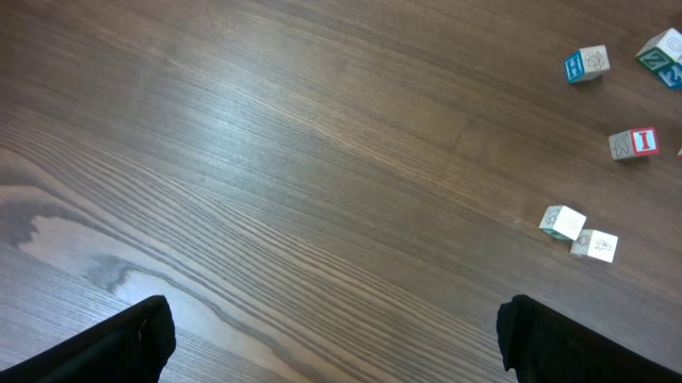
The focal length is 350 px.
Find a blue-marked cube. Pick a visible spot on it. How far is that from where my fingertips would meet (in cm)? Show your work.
Where the fingertips would meet: at (338, 314), depth ~ 9.5 cm
Blue-marked cube: at (586, 64), depth ~ 40.0 cm
Ahead = object depth - fingertip depth = 40.0 - 9.5 = 30.5 cm
Right of the fingertips ~ 28.7 cm
Down from the fingertips ~ -18.4 cm
Total distance = sqrt(ahead**2 + right**2 + down**2) = sqrt(30.5**2 + 28.7**2 + (-18.4)**2) = 45.7 cm
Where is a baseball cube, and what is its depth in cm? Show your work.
Position in the image: (562, 222)
Edges: (555, 236), (569, 207)
Size in pixels = sqrt((569 - 555)**2 + (236 - 207)**2) = 32 px
Real size ~ 3.5 cm
Depth = focal length * real size / size in pixels = 350 * 3.5 / 32 = 38.3 cm
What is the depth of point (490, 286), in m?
0.406
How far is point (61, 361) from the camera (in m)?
0.061
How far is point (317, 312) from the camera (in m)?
0.401
